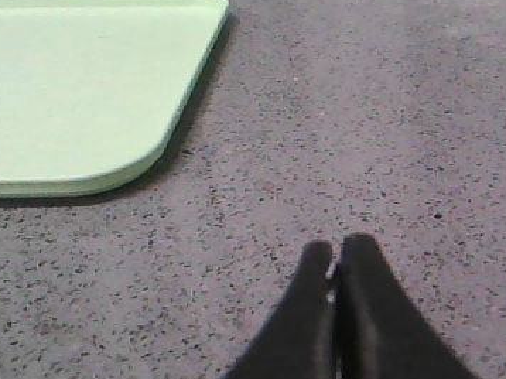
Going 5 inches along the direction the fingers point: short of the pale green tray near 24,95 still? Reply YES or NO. YES
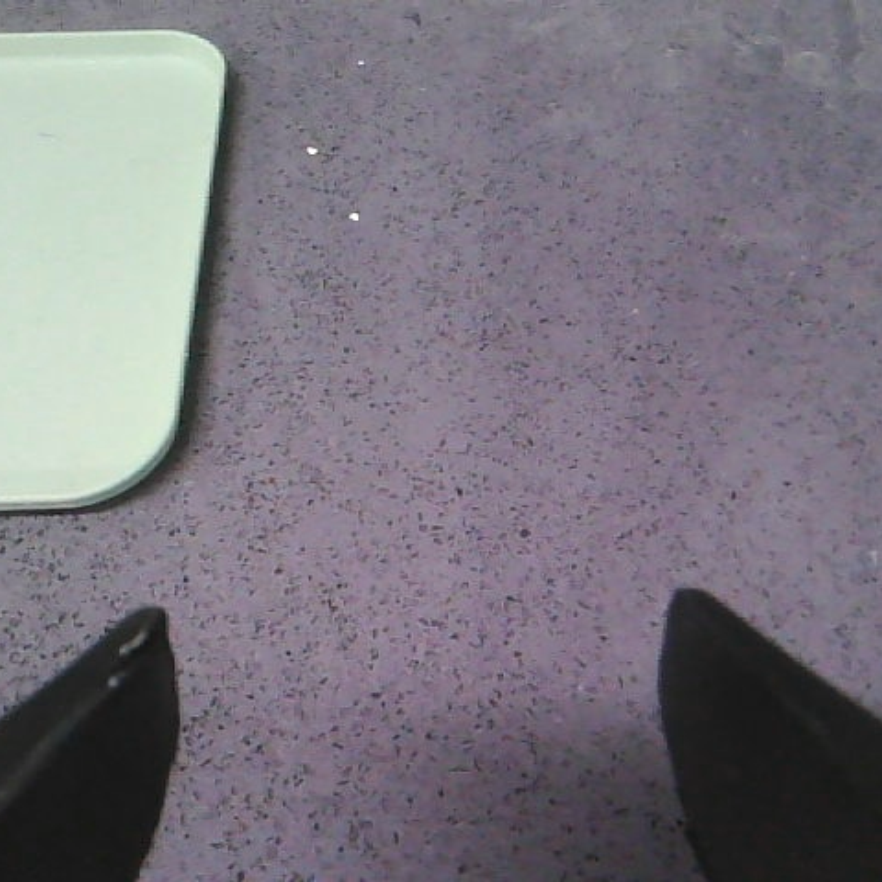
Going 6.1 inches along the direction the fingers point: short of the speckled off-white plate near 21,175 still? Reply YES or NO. YES
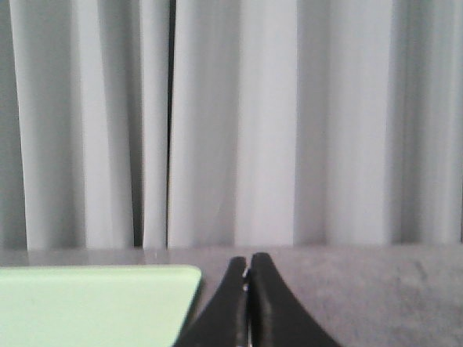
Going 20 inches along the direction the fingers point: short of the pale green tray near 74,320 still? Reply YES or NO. NO
